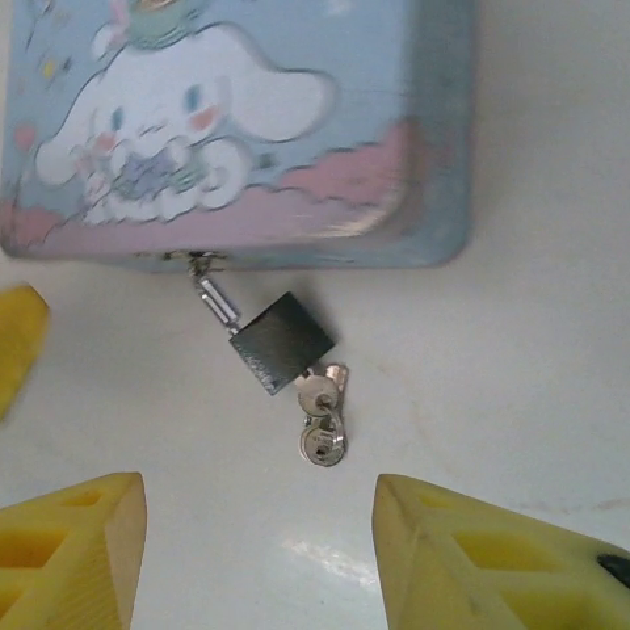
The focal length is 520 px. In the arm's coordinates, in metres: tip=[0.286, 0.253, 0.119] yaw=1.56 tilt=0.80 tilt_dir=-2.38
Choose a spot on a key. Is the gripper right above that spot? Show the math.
Key: at (316, 391)
Where the gripper would land: (436, 430)
Offset right in the picture ≈ -0.045 m
Offset up in the picture ≈ 0.013 m
Picture right, in the arm's axes = (cos(yaw), sin(yaw)) = (cos(1.56), sin(1.56)) = (0.011, 1.000)
Picture up, in the arm's axes = (-sin(yaw), cos(yaw)) = (-1.000, 0.011)
Move = offset right * picture right + offset up * picture up = -0.045 * (0.011, 1.000) + 0.013 * (-1.000, 0.011) = (-0.013, -0.045) m
Goal = tip + move = (0.286, 0.253) + (-0.013, -0.045) = (0.273, 0.208) m
Distance to move = sqrt((-0.013)^2 + (-0.045)^2) = 0.047 m
Lined up (within 0.02 m)? 0.047 >= 0.02, so no
